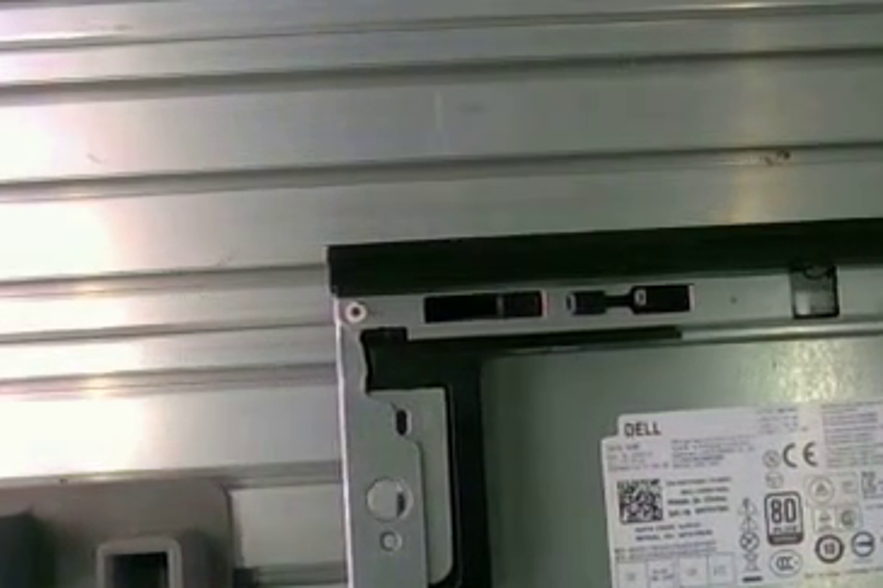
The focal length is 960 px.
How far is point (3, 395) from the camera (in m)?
0.378
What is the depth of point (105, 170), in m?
0.382
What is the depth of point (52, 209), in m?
0.381
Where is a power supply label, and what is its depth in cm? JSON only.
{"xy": [743, 497], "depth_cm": 22.4}
